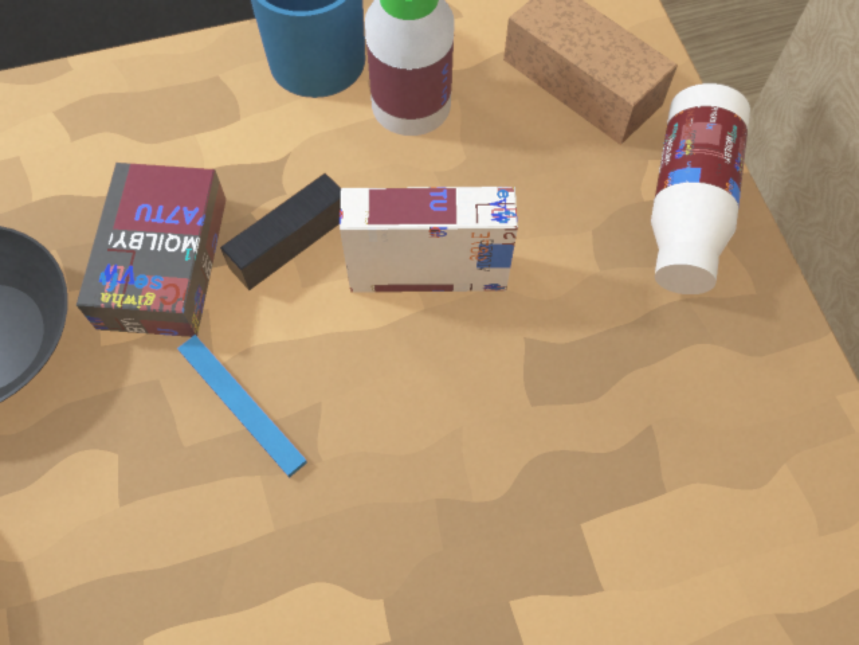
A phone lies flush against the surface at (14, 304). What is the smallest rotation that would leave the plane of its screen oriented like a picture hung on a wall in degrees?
90
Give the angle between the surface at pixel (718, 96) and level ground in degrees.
1
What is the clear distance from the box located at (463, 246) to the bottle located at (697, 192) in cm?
7.4
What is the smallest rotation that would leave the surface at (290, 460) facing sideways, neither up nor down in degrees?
89
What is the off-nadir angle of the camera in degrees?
25
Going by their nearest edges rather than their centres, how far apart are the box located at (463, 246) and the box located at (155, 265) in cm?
7.3
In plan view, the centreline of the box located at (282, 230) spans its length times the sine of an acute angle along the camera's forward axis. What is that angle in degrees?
42
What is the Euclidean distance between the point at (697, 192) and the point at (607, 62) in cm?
9.6
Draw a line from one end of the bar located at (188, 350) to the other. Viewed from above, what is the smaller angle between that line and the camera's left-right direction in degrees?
47
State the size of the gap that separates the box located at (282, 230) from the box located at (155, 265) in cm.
0.9
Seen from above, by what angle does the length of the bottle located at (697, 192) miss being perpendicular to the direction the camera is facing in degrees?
76
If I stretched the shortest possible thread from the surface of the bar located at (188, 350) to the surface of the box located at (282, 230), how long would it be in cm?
3.6
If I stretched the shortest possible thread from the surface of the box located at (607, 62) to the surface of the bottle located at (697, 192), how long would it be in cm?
0.9
